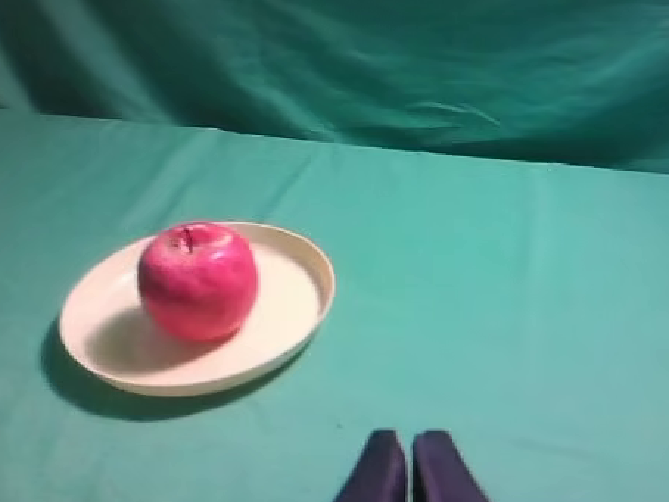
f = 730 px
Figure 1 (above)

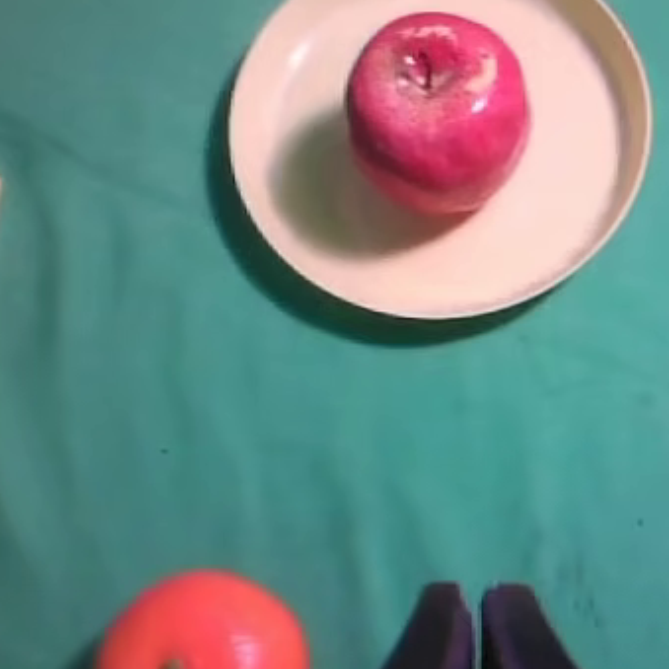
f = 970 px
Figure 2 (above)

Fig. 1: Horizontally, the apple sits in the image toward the left.
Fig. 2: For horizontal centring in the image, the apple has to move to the left.
